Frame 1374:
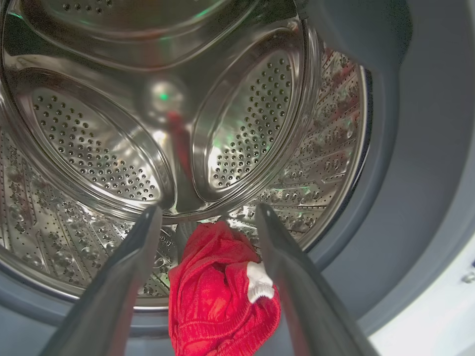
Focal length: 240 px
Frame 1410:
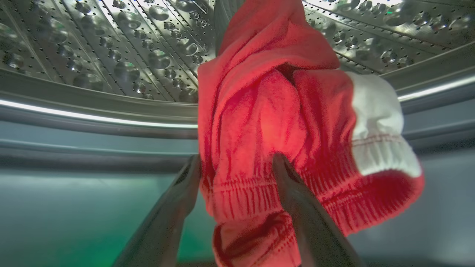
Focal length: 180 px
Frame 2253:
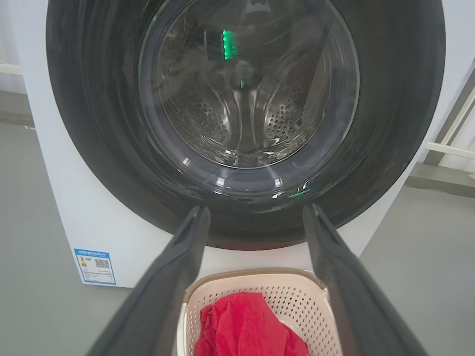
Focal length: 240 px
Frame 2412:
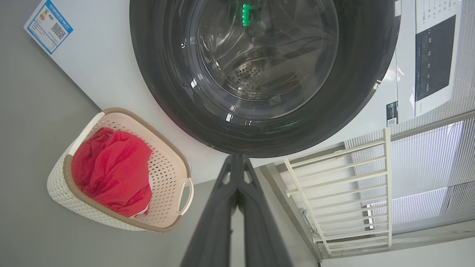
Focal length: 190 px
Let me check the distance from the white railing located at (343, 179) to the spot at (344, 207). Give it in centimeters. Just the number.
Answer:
40.0
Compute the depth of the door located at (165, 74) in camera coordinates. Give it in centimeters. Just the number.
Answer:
37.9
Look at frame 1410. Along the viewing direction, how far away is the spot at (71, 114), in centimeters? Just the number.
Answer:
12.2
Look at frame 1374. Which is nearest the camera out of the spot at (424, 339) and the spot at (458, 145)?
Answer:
spot at (458, 145)
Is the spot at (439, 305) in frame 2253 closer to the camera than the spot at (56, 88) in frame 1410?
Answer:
No
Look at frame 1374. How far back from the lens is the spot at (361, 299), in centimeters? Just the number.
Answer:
15.7
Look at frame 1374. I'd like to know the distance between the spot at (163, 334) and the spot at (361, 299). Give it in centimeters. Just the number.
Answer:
17.8
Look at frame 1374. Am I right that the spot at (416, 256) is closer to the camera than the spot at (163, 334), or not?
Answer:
Yes
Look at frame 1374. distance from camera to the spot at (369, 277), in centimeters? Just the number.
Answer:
15.3
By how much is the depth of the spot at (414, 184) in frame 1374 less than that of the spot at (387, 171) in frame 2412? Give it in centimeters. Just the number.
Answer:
142.5
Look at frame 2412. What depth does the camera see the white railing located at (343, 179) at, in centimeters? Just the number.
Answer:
165.4
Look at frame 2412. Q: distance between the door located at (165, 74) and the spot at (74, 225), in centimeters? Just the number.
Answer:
37.8
